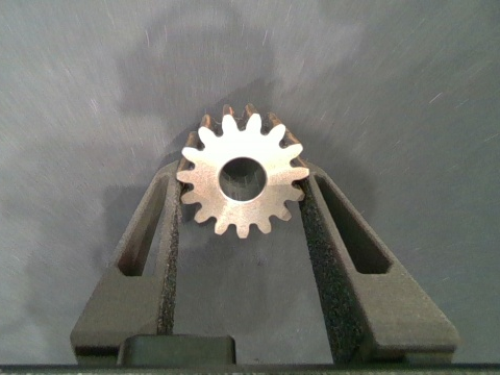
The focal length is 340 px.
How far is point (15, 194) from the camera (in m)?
0.152
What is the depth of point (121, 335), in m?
0.064
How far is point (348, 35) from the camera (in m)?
0.128
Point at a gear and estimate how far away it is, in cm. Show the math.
Position in the image: (240, 192)
Endpoints: (215, 217), (277, 118)
Size in pixels = sqrt((277 - 215)^2 + (217 - 118)^2) = 117 px
True size ≈ 3.9 cm
Depth = focal length * true size / size in pixels = 340 * 3.9 / 117 = 11.3 cm
